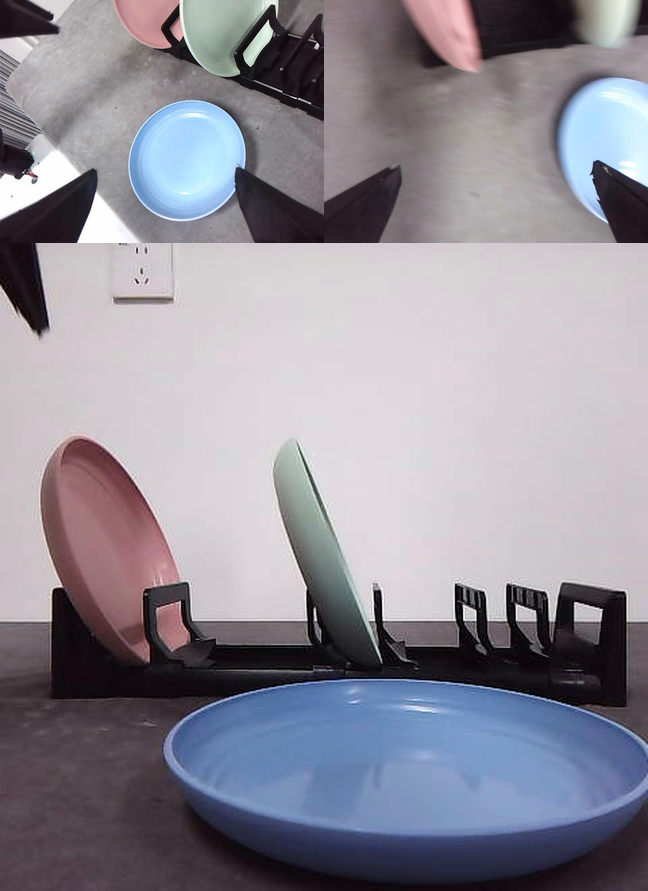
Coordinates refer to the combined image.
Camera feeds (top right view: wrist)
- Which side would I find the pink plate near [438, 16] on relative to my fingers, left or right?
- Left.
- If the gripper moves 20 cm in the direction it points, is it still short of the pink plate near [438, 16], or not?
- No.
